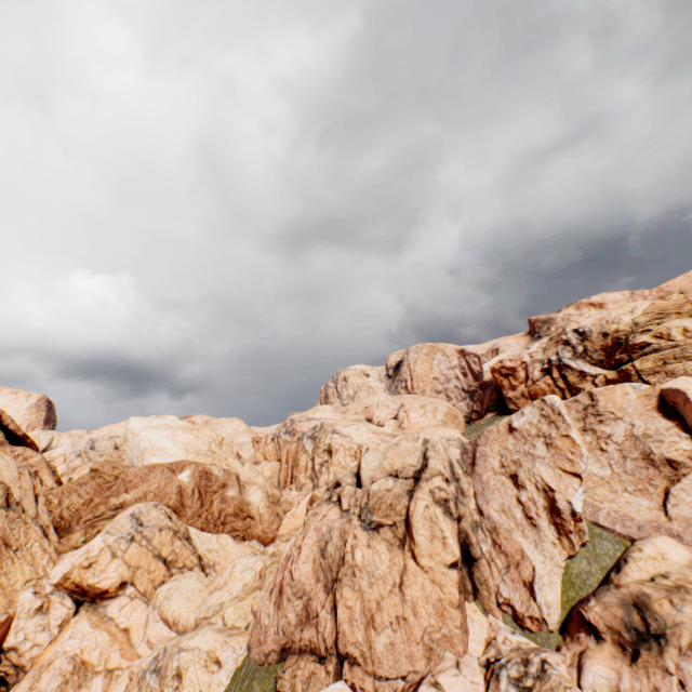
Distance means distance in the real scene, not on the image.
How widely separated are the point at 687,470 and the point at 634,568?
4.57 metres

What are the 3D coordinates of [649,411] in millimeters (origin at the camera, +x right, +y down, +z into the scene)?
(13203, 2848, 15062)

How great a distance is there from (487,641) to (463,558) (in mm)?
2932

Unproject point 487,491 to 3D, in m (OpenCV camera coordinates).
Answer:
(6.53, 6.73, 16.02)

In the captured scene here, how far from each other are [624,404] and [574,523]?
6.26 m

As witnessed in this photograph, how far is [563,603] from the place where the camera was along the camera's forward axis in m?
12.3

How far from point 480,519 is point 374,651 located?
6.80m

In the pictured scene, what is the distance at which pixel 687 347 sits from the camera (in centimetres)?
1627

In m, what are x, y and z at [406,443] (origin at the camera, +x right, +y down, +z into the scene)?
(3.13, 5.10, 18.05)

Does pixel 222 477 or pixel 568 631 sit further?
pixel 222 477

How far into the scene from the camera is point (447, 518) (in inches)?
582

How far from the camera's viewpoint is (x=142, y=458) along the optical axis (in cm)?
4866

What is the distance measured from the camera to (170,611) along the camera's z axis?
2609 cm

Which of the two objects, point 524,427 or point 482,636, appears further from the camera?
point 524,427

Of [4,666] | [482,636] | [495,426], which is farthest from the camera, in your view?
[4,666]

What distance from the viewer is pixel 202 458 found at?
49.8 metres

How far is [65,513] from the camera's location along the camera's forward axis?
33.8 metres

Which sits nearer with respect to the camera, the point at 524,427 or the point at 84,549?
the point at 524,427

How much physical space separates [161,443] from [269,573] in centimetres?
3331

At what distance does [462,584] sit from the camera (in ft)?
46.3

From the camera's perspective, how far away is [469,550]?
14.8 metres

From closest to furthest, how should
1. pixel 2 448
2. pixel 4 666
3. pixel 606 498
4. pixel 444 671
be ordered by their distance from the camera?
pixel 444 671 → pixel 606 498 → pixel 4 666 → pixel 2 448

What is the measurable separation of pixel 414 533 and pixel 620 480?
28.6ft
